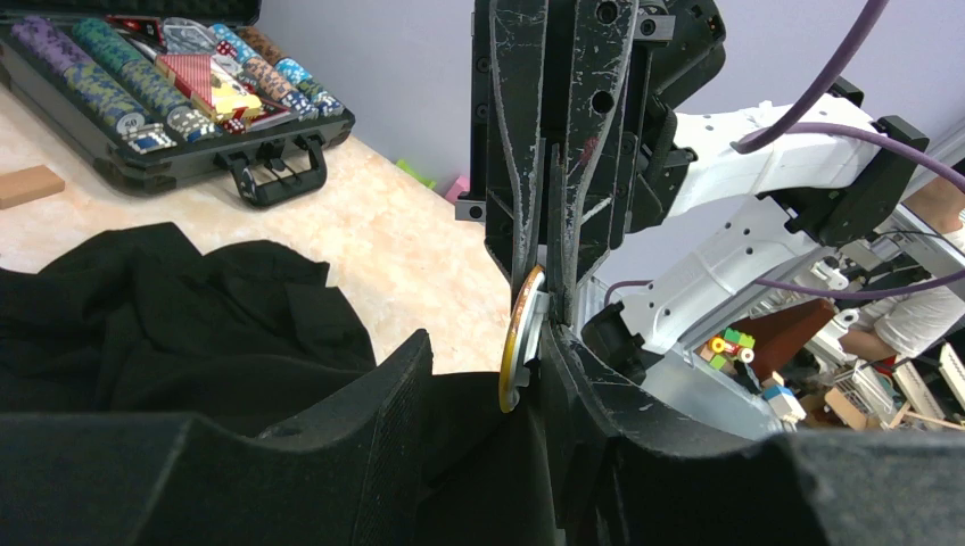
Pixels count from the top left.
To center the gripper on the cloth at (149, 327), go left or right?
left
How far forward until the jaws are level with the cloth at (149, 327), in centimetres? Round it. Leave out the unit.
12
